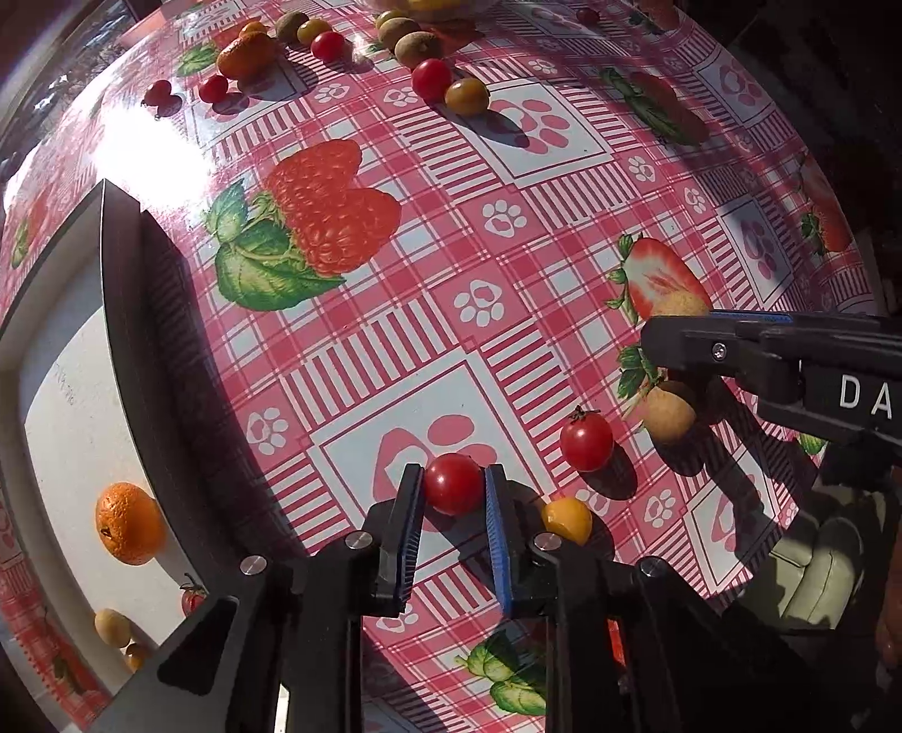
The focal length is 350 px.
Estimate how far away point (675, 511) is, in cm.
13.7
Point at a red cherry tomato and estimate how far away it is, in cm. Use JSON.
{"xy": [452, 482], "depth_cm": 10.8}
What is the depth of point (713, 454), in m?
0.141
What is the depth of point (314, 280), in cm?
12.5
